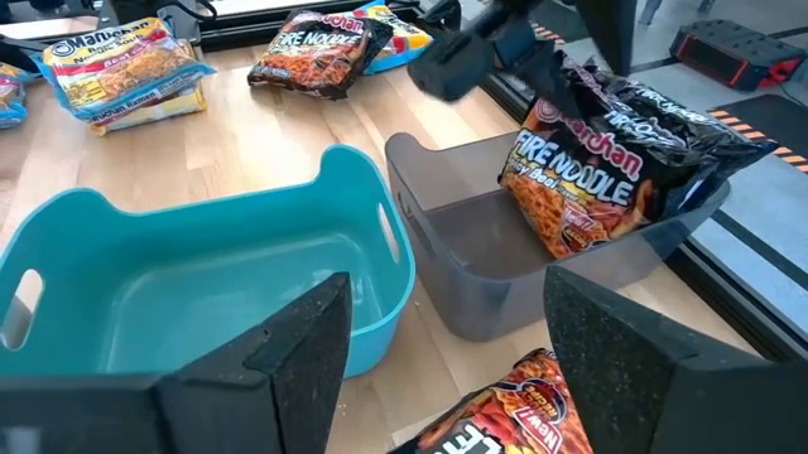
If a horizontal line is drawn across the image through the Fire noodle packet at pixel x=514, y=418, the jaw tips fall above it.
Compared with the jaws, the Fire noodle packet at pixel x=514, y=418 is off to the right.
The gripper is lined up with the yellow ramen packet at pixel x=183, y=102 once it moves 24 centimetres left and 3 centimetres up.
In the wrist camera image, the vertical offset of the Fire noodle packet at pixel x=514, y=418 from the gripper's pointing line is 10 centimetres down.
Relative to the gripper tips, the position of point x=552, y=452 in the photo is lower.
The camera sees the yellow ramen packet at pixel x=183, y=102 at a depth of 43 centimetres.
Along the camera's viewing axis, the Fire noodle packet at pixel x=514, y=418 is 20 centimetres out.
